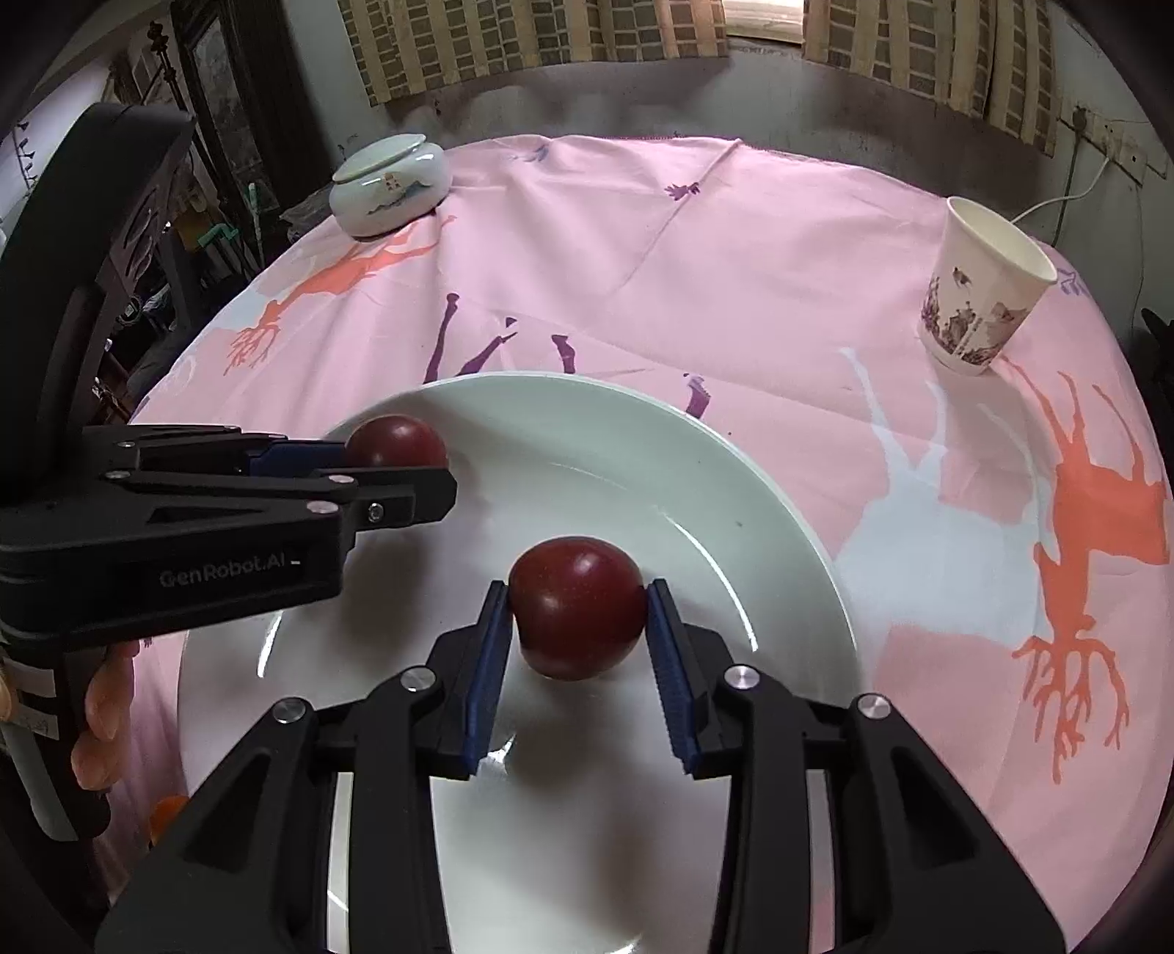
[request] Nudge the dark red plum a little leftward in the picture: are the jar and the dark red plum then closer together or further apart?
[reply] closer together
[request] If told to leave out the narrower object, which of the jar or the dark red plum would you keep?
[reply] the jar
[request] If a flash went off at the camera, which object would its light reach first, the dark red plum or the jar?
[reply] the dark red plum
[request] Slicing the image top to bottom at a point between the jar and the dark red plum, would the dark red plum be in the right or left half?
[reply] right
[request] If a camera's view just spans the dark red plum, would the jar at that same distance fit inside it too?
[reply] no
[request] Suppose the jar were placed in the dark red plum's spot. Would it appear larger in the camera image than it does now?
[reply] yes
